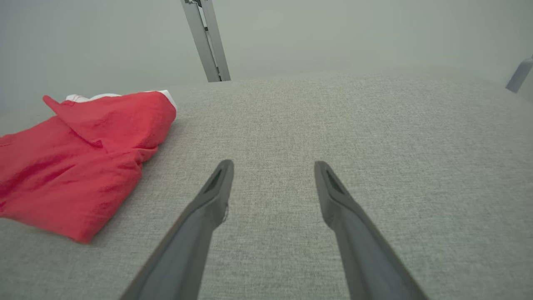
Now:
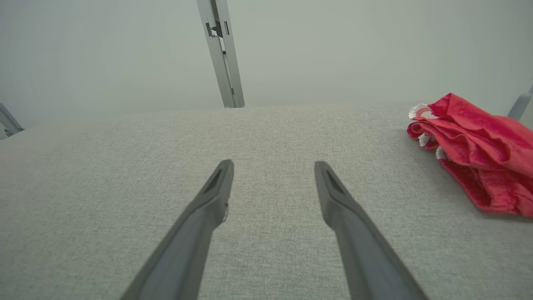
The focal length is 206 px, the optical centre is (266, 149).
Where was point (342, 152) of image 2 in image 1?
[336, 123]
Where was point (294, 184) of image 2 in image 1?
[280, 162]
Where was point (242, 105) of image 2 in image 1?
[227, 79]
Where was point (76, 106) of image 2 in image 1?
[49, 91]
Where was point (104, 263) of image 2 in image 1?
[57, 265]
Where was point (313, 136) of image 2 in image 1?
[303, 107]
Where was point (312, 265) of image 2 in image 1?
[302, 259]
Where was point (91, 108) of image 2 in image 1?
[66, 92]
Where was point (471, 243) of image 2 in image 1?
[490, 223]
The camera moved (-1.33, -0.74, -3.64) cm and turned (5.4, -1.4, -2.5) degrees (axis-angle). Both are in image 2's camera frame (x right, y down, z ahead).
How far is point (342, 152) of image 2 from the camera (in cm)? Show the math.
In image 1: (336, 123)
Lens distortion: small
Corrected for the turn = (336, 123) rotated by (-5.4, 1.4, 2.5) degrees = (342, 146)
Shift in y = 146 - 152 = -6 px, too small to triangulate
Depth ≈ 26.1 cm
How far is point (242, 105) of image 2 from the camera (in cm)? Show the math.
In image 1: (227, 79)
Lens distortion: small
Corrected for the turn = (227, 79) rotated by (-5.4, 1.4, 2.5) degrees = (236, 99)
Shift in x = 236 - 242 = -6 px, too small to triangulate
Depth ≈ 73.3 cm
